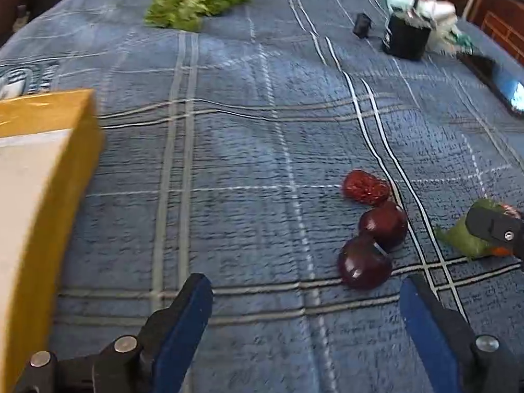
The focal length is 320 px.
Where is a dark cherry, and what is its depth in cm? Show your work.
Position in the image: (364, 266)
Endpoints: (343, 282), (380, 248)
Apparent span = √((380 - 343)² + (282 - 248)²) = 50 px
Actual span ≈ 2.5 cm
Depth = focal length × actual span / apparent span = 320 × 2.5 / 50 = 16.0 cm
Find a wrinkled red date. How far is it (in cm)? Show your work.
Position in the image: (361, 187)
Endpoints: (344, 179), (387, 198)
Apparent span = √((387 - 344)² + (198 - 179)²) = 47 px
Actual span ≈ 3.0 cm
Depth = focal length × actual span / apparent span = 320 × 3.0 / 47 = 20.4 cm
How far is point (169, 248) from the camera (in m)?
0.163
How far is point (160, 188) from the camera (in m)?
0.187
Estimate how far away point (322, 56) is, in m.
0.323
